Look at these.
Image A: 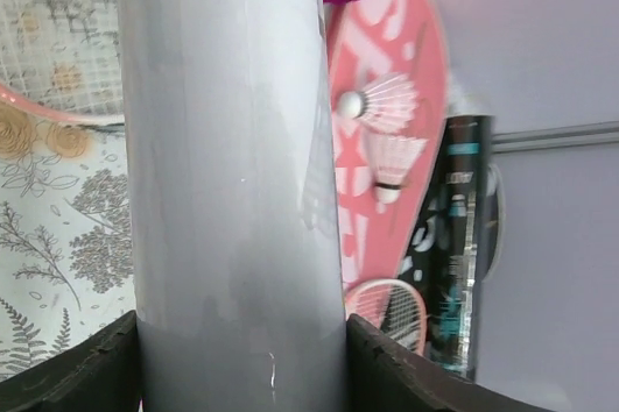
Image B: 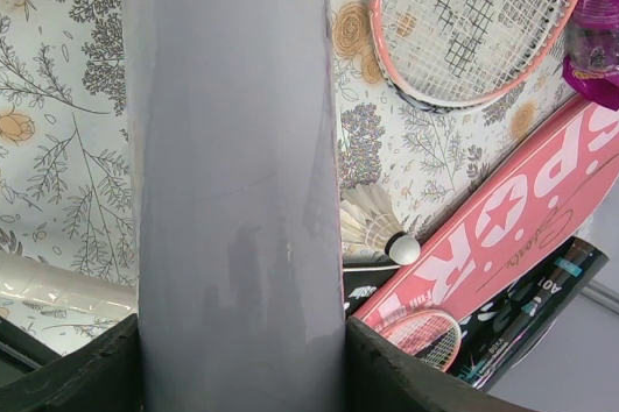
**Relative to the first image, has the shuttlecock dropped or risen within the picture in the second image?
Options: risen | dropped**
dropped

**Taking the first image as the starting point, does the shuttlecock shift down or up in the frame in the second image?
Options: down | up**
down

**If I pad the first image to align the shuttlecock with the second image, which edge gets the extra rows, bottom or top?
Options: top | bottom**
top

